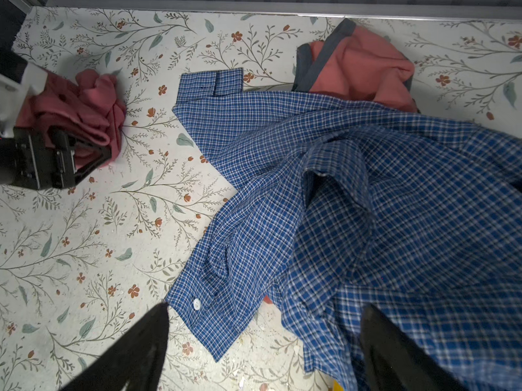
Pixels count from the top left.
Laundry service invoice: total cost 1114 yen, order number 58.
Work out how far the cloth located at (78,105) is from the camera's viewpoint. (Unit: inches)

about 11.9 in

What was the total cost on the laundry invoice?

1114 yen

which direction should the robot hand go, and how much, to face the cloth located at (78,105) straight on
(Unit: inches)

left by 10.0 in; up by 2.0 in

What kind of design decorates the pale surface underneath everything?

It has thin leafy branches with small orange-brown flowers.

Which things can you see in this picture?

Checked garment, reddish cloths, floral surface, dark gripper parts

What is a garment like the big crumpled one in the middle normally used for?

Wearing as clothing

